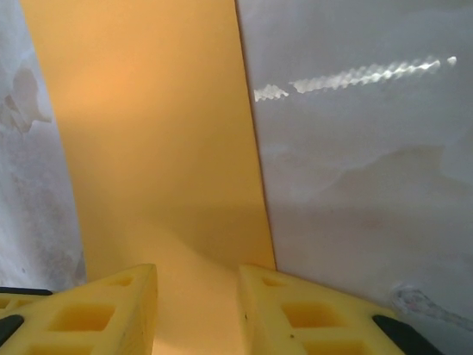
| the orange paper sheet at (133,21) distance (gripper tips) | 2.9 inches |
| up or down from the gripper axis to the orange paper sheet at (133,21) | up |
